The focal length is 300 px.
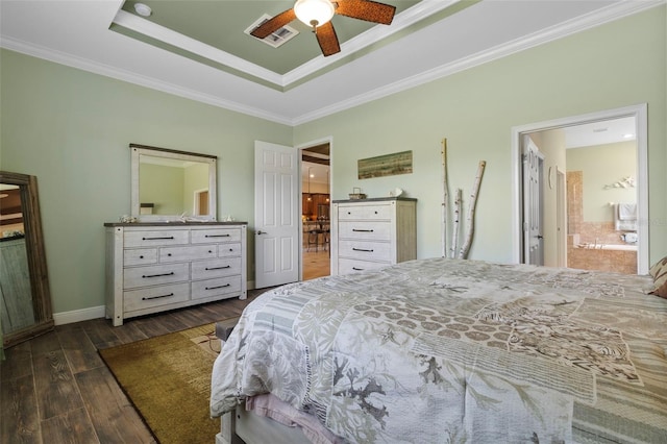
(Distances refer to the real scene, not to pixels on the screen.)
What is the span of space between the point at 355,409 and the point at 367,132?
3816mm

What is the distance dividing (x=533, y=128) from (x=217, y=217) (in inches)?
150

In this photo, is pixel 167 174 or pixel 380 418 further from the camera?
pixel 167 174

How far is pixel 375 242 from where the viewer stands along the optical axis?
337 cm

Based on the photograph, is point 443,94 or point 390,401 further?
point 443,94

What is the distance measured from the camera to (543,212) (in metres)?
3.73

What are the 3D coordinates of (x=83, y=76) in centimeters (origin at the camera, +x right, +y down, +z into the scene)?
(-263, -153, 320)

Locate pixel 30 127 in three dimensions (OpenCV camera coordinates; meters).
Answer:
(-2.90, -0.90, 2.92)

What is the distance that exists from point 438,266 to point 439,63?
2516 millimetres

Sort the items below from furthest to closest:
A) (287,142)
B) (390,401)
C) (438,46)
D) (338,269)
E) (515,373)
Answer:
(287,142)
(338,269)
(438,46)
(390,401)
(515,373)

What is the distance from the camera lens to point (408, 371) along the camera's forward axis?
0.70 meters

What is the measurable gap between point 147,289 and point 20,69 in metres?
2.39

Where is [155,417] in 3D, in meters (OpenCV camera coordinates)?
(-0.96, 1.05, 1.64)

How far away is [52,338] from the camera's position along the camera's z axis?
2.72 metres

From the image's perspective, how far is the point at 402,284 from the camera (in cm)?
132

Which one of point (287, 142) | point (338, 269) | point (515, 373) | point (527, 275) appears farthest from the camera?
point (287, 142)

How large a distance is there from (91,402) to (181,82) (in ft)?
11.2

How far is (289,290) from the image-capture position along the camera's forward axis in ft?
3.88

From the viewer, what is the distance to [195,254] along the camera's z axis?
358 centimetres

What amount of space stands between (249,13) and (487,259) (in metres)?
3.23

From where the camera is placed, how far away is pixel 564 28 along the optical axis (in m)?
2.61

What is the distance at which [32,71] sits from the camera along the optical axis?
2934mm

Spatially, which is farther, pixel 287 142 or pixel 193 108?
pixel 287 142
